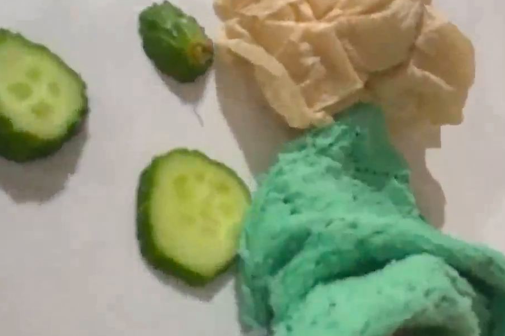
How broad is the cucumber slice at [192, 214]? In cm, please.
2.5 centimeters
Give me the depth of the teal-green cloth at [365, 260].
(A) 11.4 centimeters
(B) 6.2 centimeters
A
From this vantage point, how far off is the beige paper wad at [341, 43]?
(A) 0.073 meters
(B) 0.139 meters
B
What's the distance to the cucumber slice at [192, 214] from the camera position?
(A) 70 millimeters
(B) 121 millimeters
B
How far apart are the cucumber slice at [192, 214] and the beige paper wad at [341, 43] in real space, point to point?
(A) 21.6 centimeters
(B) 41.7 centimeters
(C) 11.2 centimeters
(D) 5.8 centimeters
D
